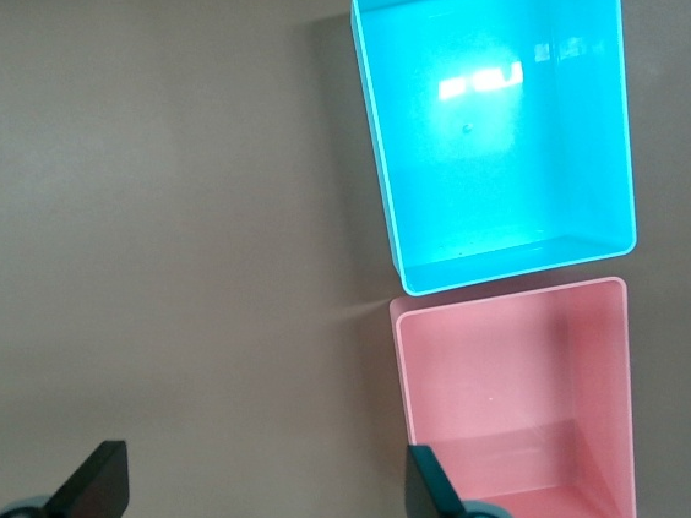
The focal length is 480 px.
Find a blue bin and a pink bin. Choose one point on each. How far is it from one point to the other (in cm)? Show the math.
Blue bin: at (493, 83), depth ≈ 53.4 cm
Pink bin: at (517, 381), depth ≈ 60.1 cm
Offset across the image ≈ 35.6 cm
Depth offset = 60.1 − 53.4 = 6.7 cm
Straight-line distance = √(offset across the image² + depth offset²) = √(35.6² + 6.7²) = 36.2 cm
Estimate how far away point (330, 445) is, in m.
0.621
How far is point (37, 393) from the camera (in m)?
0.612
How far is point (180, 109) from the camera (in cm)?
54.3
